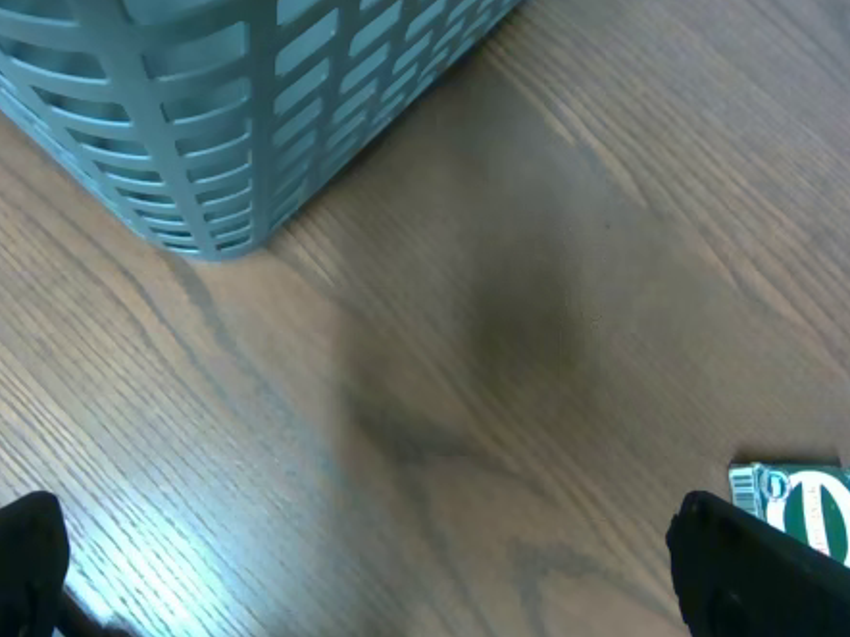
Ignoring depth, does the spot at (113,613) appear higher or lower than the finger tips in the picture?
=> The spot at (113,613) is lower in the picture.
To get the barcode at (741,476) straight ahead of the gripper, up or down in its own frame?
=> Move down.
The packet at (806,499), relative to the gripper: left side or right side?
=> Confirmed: right.
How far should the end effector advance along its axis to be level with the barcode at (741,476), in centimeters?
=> Something like 20.0 centimeters.
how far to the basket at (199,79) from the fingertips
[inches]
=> About 5.0 inches from the basket at (199,79).
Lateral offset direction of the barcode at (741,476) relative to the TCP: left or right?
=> Right, no doubt.
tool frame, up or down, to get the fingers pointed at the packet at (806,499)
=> Move down.
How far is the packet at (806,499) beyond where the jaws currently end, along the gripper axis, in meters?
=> About 0.180 meters, forward only.
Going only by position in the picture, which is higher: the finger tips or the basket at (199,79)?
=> In the picture, the basket at (199,79) appears higher than the finger tips.
